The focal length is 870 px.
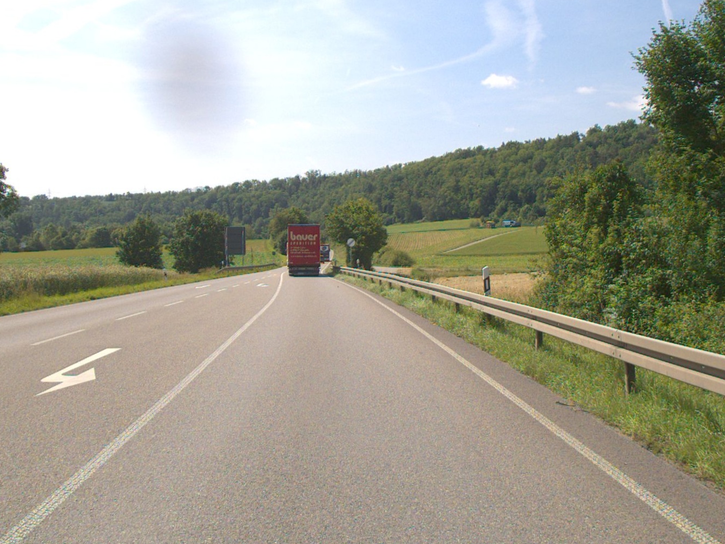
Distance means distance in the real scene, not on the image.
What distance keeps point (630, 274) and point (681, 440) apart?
14553 millimetres

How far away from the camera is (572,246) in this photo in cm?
2393

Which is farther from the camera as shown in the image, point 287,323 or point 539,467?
point 287,323

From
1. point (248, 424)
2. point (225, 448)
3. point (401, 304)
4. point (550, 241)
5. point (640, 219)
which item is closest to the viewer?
point (225, 448)

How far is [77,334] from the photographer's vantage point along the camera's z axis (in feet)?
57.4

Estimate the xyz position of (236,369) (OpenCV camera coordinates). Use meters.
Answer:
(-1.71, 1.27, 11.89)

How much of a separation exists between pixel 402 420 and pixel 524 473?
6.99 ft

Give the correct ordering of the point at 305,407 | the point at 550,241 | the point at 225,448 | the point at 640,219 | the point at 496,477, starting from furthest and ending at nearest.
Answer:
the point at 550,241
the point at 640,219
the point at 305,407
the point at 225,448
the point at 496,477

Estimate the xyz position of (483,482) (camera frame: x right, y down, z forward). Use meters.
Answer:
(0.83, 1.37, 6.01)

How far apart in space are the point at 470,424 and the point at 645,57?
2173 cm

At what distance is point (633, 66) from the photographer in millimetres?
26995

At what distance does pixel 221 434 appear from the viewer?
7620mm

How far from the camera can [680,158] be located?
2528cm

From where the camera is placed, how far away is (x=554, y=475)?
6203mm

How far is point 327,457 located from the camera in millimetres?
6742

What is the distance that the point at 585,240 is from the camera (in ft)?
76.7

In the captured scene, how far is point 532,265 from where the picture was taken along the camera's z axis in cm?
2590

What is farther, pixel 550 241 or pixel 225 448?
pixel 550 241

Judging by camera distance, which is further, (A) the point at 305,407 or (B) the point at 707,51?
(B) the point at 707,51

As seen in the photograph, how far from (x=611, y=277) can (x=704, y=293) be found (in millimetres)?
3696

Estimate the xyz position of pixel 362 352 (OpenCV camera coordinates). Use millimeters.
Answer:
(7, 1236, 14201)

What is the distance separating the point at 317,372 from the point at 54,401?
3.56 metres

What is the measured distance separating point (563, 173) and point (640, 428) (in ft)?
59.2
